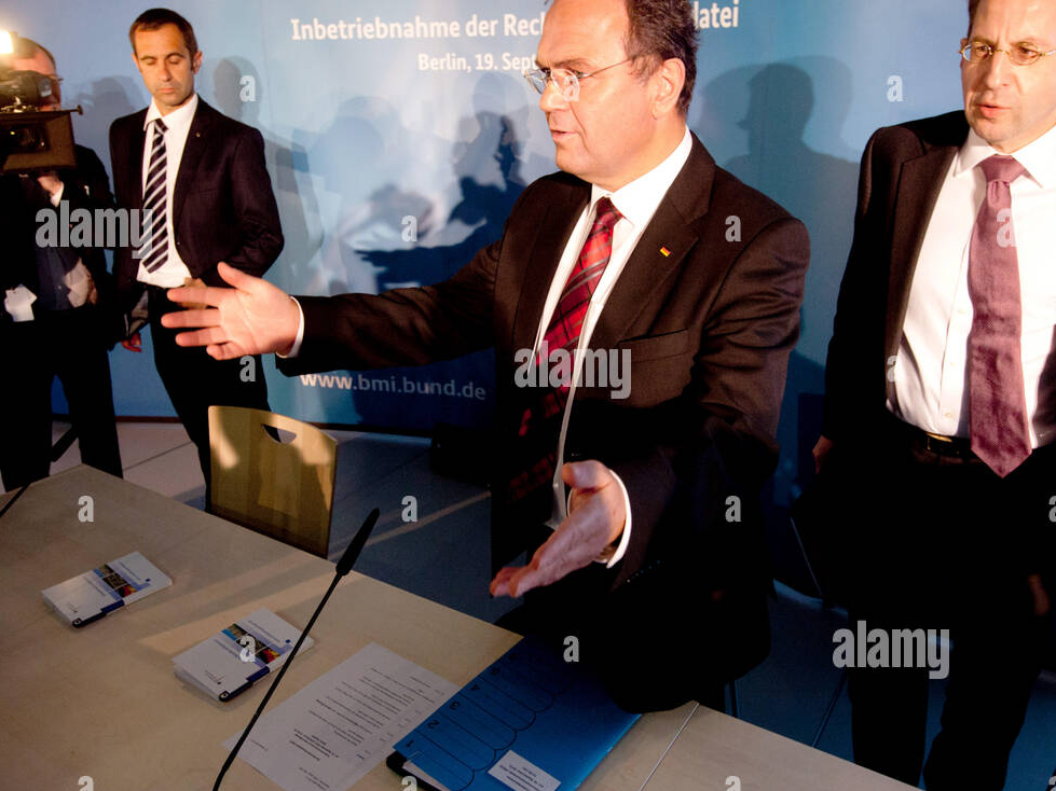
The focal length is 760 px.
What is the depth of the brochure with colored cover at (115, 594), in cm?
164.4
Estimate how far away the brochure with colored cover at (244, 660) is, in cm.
144.6
